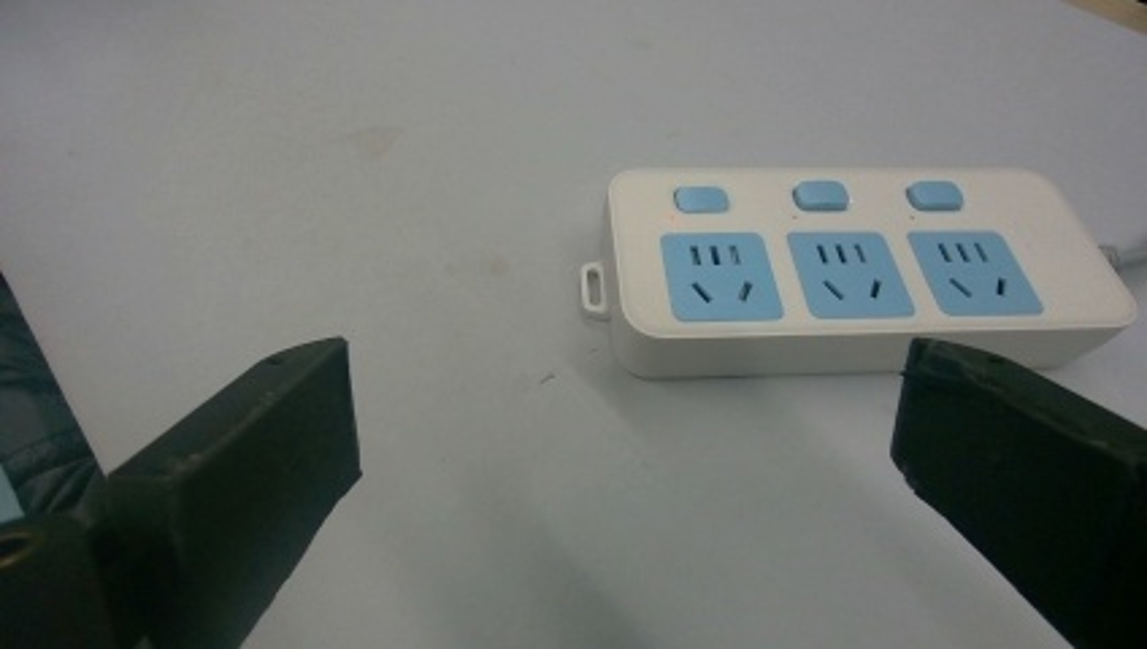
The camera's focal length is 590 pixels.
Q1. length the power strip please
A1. Best guess, 174 millimeters.

